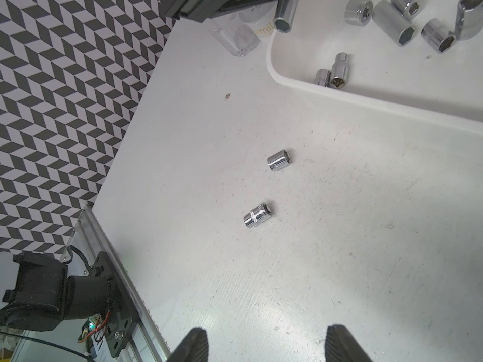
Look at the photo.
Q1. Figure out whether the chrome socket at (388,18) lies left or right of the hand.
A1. right

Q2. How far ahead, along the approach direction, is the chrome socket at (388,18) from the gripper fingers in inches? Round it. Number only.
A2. 8

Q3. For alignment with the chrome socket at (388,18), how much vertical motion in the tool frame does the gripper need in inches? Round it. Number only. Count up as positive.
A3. 5

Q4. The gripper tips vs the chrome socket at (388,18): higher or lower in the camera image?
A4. lower

